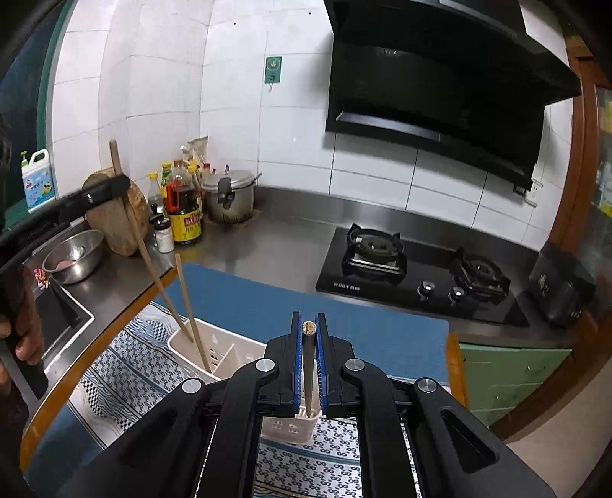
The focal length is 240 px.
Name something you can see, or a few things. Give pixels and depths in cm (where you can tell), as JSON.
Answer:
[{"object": "steel bowl", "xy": [74, 256]}, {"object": "sink", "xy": [57, 318]}, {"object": "blue mat", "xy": [268, 302], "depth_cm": 51.2}, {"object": "black gas hob", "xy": [417, 276], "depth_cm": 70.3}, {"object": "caddy", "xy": [225, 350], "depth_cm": 28.4}, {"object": "patterned cloth", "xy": [145, 367], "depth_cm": 32.8}]

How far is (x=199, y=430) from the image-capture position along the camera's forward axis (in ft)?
0.171

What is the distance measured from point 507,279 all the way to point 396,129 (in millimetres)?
674

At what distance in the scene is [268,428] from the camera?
25.2cm

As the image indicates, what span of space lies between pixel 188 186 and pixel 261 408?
0.777 m

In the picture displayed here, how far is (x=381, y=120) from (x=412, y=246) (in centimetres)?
50.3

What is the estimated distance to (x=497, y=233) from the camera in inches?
31.84

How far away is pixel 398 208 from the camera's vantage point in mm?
901

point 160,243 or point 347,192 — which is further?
point 347,192

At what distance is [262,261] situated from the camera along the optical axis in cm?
70.8

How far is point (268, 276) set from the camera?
0.647 m

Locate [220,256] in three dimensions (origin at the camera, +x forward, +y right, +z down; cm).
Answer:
(70.9, -26.7, -1.2)

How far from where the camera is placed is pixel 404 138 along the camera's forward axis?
711 millimetres

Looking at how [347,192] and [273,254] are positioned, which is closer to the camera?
[273,254]

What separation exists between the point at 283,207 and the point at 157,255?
565 mm

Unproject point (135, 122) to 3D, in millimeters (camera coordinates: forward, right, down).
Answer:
(570, -606, -497)

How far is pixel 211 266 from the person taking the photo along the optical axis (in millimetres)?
662

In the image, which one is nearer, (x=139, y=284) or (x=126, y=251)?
(x=139, y=284)
